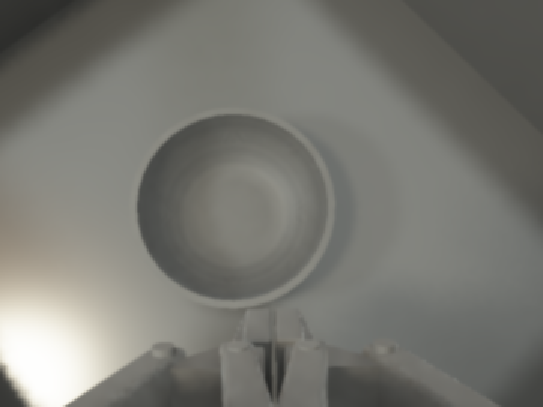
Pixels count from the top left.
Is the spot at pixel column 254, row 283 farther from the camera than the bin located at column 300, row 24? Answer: No
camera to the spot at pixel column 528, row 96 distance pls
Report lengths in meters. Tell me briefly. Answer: Its depth is about 0.267 m.
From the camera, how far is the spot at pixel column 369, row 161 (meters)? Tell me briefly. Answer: 0.272 m or so.
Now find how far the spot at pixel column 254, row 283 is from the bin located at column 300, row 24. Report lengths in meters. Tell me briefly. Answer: It's about 0.133 m.
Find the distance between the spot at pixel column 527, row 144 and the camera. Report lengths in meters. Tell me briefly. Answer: Close to 0.277 m.
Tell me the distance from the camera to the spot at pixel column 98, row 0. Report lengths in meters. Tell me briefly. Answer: Roughly 0.284 m.
